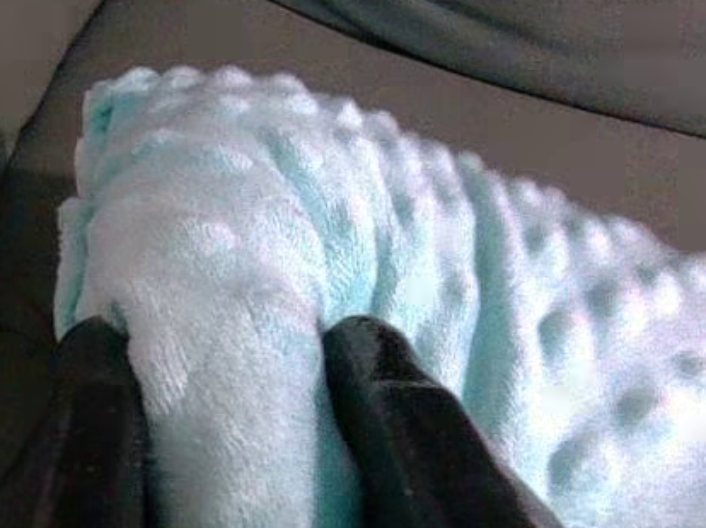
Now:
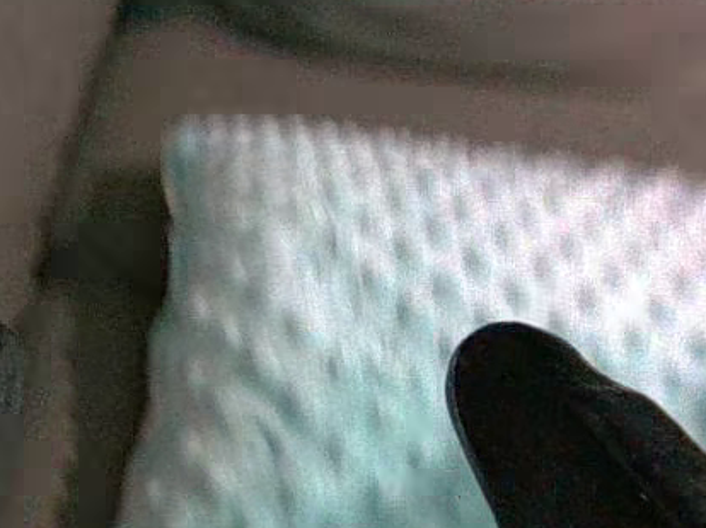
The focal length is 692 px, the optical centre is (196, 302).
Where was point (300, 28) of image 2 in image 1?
[378, 2]
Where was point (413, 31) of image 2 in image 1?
[529, 29]
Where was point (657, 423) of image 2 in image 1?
on the gripper
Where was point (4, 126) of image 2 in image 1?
out of view
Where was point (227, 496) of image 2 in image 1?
out of view
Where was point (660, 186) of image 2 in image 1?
out of view
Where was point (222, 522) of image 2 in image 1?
out of view
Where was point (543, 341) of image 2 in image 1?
on the gripper
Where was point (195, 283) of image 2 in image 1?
hidden
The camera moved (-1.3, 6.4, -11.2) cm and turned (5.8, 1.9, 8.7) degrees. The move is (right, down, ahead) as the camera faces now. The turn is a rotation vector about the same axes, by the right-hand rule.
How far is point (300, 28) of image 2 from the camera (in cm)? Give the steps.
In image 1: (378, 2)
Lens distortion: small
Without the rotation = (378, 2) rotated by (-5.8, -1.9, -8.7) degrees = (307, 63)
Disparity in y = 63 - 28 = 35 px
Pixels from centre = 63 - 302 = -239 px
Depth = (focal length * move down - pixels from centre * move ahead) / disparity = (692 * 6.4 - (-239) * (-11.2)) / 35 = (4428.8 - 2676.8) / 35 = 1752 / 35 = 50.1 cm
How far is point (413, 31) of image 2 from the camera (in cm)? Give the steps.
In image 1: (529, 29)
Lens distortion: small
Without the rotation = (529, 29) rotated by (-5.8, -1.9, -8.7) degrees = (452, 68)
Disparity in x = 452 - 413 = 39 px
Pixels from centre = 452 - 196 = 256 px
Depth = (focal length * move right - pixels from centre * move ahead) / disparity = (692 * (-1.3) - 256 * (-11.2)) / 39 = (-899.6 - (-2867.2)) / 39 = 1967.6 / 39 = 50.5 cm
